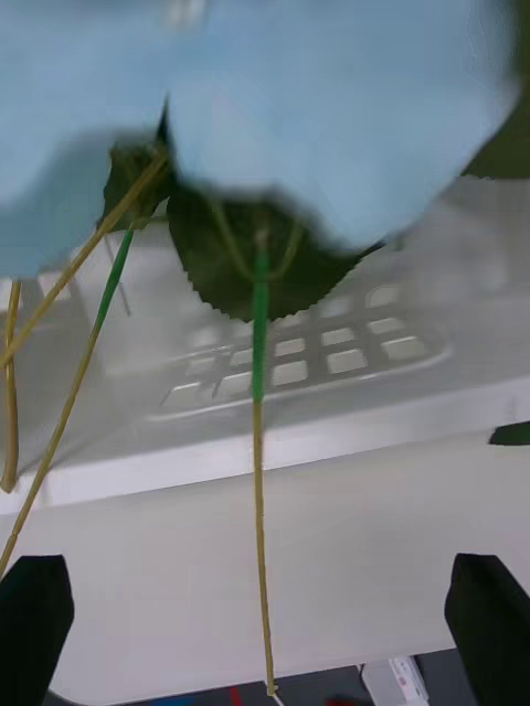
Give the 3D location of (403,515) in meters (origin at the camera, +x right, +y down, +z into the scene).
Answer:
(0.094, 0.108, 0.286)

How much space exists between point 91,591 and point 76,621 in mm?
31

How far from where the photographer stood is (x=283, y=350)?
244 mm

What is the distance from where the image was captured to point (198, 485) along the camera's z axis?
295mm

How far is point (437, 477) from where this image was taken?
278mm

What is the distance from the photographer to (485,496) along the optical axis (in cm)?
27.9

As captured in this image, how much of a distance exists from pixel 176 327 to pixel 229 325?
0.032m

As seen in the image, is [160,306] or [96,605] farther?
[96,605]

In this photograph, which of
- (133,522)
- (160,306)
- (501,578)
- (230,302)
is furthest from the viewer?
(133,522)

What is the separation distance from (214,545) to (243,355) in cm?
14.4

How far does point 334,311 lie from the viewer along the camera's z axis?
25.0cm

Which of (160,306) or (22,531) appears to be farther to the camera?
(22,531)

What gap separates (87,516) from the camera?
0.307m

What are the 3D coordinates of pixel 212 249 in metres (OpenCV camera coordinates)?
(-0.024, -0.049, 0.206)

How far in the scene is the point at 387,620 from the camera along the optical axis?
304 millimetres

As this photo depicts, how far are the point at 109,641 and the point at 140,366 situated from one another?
229 millimetres

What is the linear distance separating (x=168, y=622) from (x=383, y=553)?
0.553 feet

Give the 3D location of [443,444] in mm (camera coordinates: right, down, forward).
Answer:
(115, 58, 274)

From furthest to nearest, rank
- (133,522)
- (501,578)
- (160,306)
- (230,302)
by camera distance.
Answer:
(133,522) > (160,306) > (230,302) > (501,578)

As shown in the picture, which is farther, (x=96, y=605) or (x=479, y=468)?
(x=96, y=605)

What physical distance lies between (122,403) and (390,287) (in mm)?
174

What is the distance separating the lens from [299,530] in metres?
0.295

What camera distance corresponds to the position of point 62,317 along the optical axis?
0.250 m
